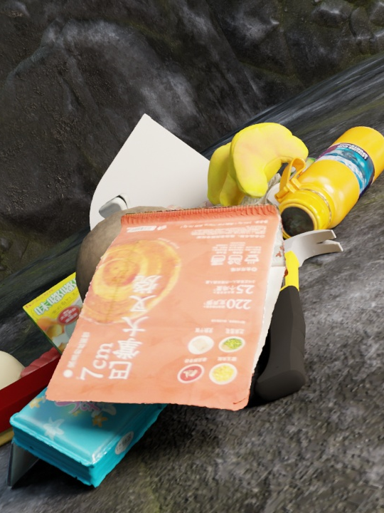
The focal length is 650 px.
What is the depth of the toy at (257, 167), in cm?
93.9
